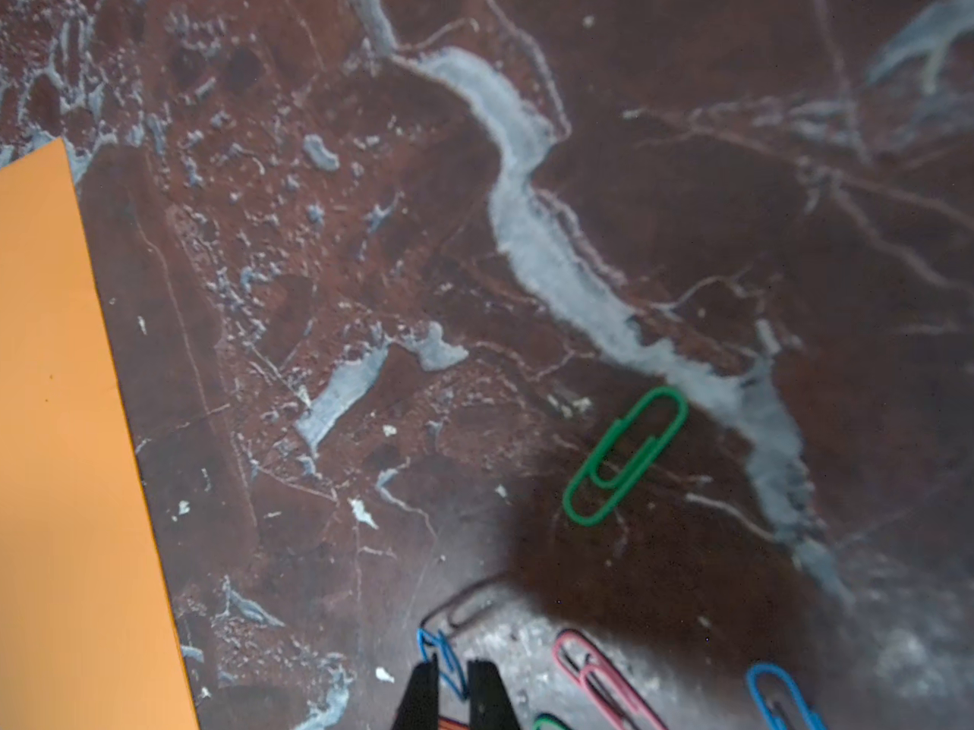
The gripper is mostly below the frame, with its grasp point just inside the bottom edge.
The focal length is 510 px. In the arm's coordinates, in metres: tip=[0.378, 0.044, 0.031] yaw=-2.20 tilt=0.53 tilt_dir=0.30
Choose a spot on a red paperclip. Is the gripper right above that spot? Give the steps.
Red paperclip: at (596, 677)
Where the gripper would land: (453, 688)
Offset right in the picture ≈ 0.023 m
Offset up in the picture ≈ -0.003 m
Picture right, in the arm's axes = (cos(yaw), sin(yaw)) = (cos(-2.20), sin(-2.20)) = (-0.589, -0.808)
Picture up, in the arm's axes = (-sin(yaw), cos(yaw)) = (0.808, -0.589)
Move = offset right * picture right + offset up * picture up = 0.023 * (-0.589, -0.808) + (-0.003) * (0.808, -0.589) = (-0.016, -0.017) m
New position = tip + move = (0.378, 0.044) + (-0.016, -0.017) = (0.362, 0.027) m
Length of the move = sqrt((-0.016)^2 + (-0.017)^2) = 0.023 m
Lined up (within 0.02 m)? 0.023 >= 0.02, so no
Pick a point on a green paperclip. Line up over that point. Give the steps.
Green paperclip: at (626, 477)
Where the gripper would land: (453, 688)
Offset right in the picture ≈ 0.027 m
Offset up in the picture ≈ 0.037 m
Picture right, in the arm's axes = (cos(yaw), sin(yaw)) = (cos(-2.20), sin(-2.20)) = (-0.589, -0.808)
Picture up, in the arm's axes = (-sin(yaw), cos(yaw)) = (0.808, -0.589)
Move = offset right * picture right + offset up * picture up = 0.027 * (-0.589, -0.808) + 0.037 * (0.808, -0.589) = (0.014, -0.044) m
New position = tip + move = (0.378, 0.044) + (0.014, -0.044) = (0.392, 0.000) m
Length of the move = sqrt(0.014^2 + (-0.044)^2) = 0.046 m
Lined up before the move (within 0.02 m)? 0.046 >= 0.02, so no
